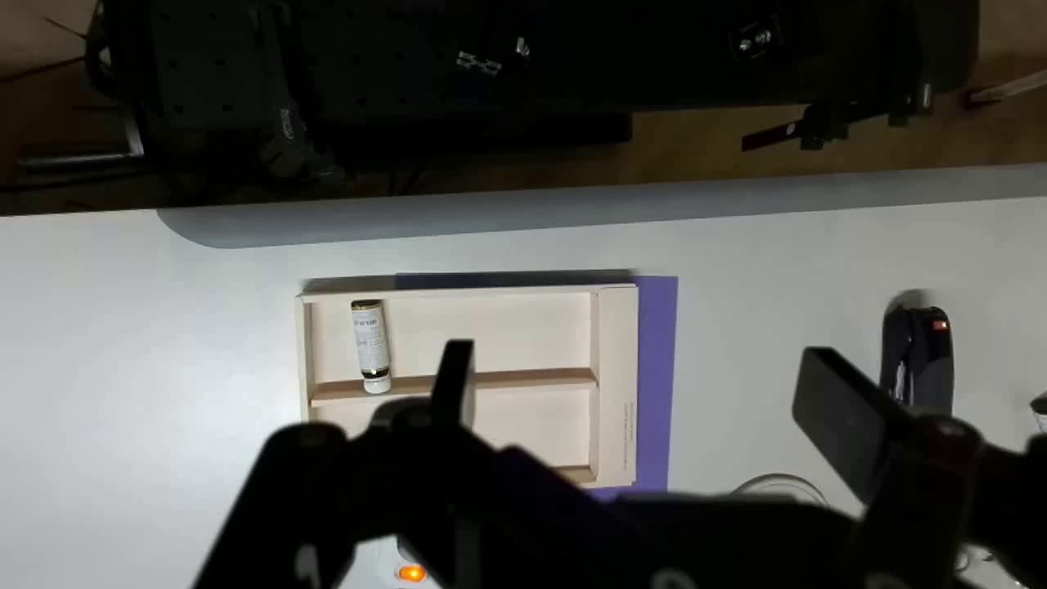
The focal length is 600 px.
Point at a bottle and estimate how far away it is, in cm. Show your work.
Location: (369, 321)
Endpoints: (364, 300), (380, 394)
Apparent size = √((380 - 364)² + (394 - 300)²) = 95 px
True size ≈ 7.7 cm
Depth = focal length · true size / apparent size = 600 · 7.7 / 95 = 48.6 cm
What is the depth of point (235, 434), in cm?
48.4
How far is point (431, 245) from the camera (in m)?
0.486
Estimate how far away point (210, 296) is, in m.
0.465
